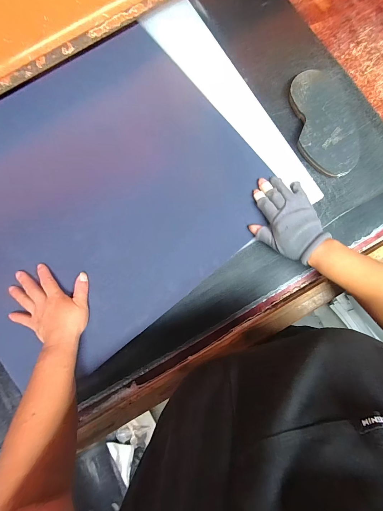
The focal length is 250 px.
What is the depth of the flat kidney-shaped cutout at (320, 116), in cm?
45.7
